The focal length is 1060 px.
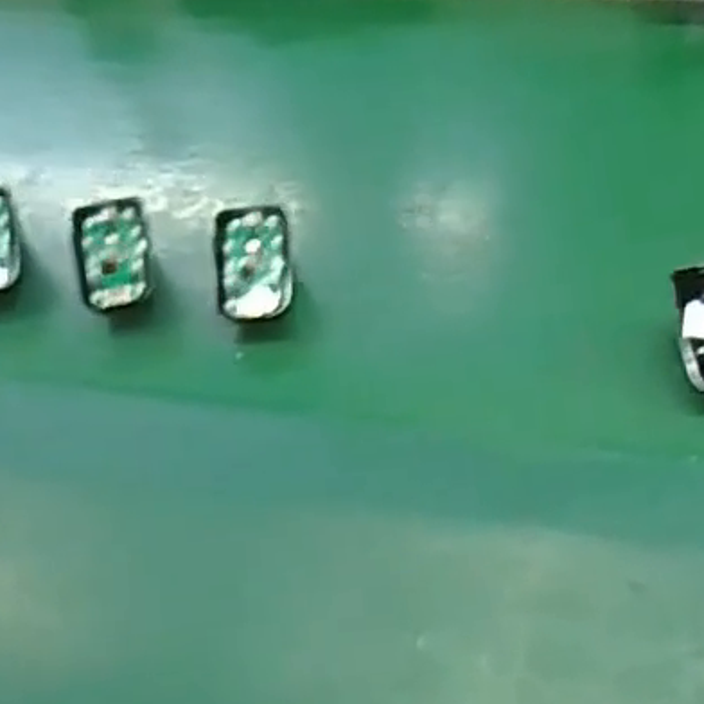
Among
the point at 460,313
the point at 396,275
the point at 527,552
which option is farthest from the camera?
the point at 396,275

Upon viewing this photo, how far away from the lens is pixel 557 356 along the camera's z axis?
565 millimetres

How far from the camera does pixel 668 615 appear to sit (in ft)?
1.507

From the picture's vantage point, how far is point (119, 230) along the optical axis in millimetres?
642

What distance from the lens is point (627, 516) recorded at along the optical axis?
1.622 ft

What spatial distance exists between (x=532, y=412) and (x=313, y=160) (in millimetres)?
449

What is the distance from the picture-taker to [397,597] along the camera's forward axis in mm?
497

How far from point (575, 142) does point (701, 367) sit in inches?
14.98

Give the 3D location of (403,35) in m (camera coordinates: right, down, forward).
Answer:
(0.043, -0.254, 0.875)

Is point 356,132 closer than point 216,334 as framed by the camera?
No

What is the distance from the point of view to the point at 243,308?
24.12 inches

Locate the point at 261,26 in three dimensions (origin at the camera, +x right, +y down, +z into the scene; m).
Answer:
(-0.070, -0.261, 0.886)

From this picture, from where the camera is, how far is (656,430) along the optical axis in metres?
0.519

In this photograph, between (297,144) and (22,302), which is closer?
(22,302)

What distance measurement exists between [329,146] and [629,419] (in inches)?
18.69

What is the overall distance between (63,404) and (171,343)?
69 millimetres

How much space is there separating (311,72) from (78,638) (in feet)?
1.773

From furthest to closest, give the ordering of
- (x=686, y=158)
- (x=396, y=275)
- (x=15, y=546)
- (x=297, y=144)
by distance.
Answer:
(x=297, y=144) → (x=686, y=158) → (x=396, y=275) → (x=15, y=546)

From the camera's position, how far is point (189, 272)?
0.665 metres

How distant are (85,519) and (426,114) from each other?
0.483m

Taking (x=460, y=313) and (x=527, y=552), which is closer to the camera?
(x=527, y=552)

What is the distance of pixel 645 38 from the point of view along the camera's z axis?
815mm

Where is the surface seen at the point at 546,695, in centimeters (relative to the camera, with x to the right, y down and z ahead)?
(8.5, 15.1, 45.2)
